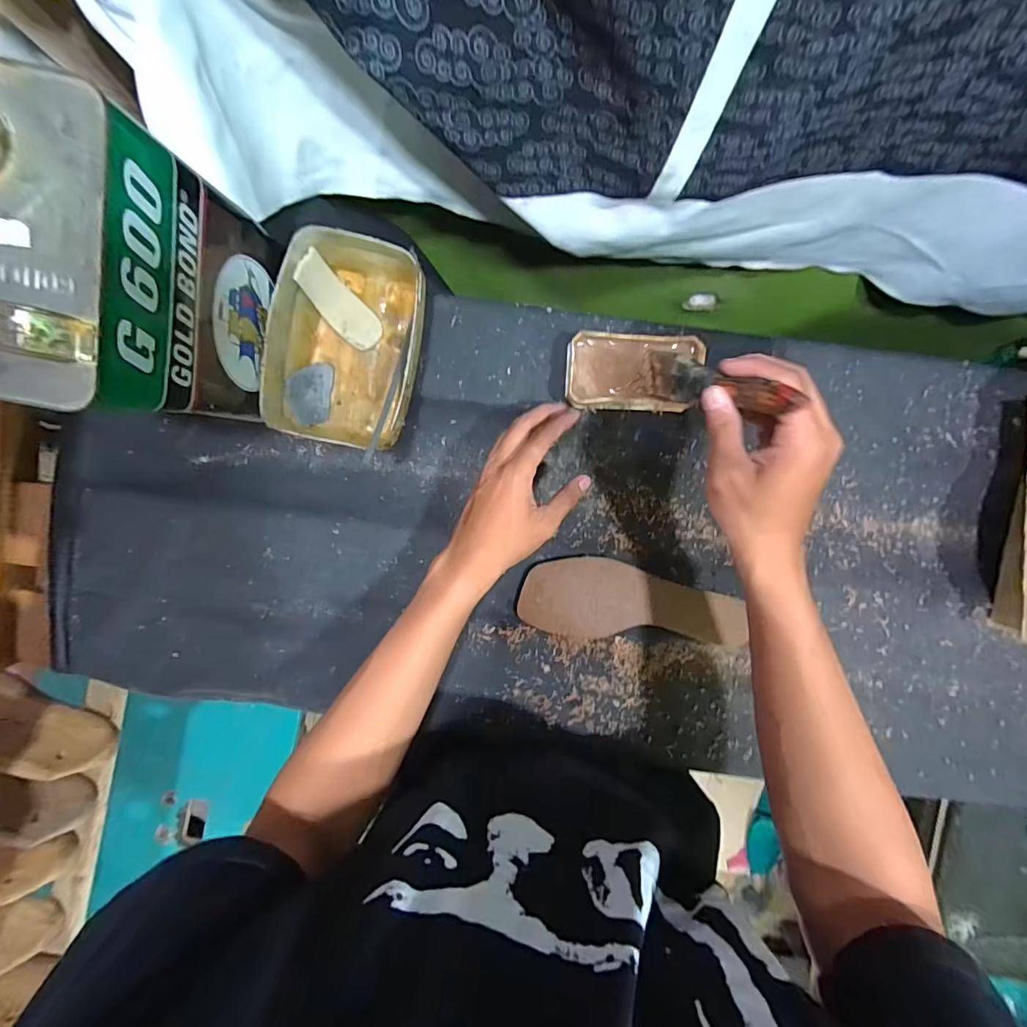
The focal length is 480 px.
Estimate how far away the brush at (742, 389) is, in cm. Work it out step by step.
Edge pixels: (650, 362), (802, 404)
True span across the view ≈ 11.4 cm
Span in the image = √((802 - 650)² + (404 - 362)²) = 158 px
Depth = focal length · true span / span in the image = 480 · 11.4 / 158 = 34.6 cm
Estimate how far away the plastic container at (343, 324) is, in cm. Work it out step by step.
Edge pixels: (364, 235), (323, 442)
True span across the view ≈ 20.2 cm
Span in the image = √((364 - 323)² + (442 - 235)²) = 211 px
Depth = focal length · true span / span in the image = 480 · 20.2 / 211 = 46.0 cm
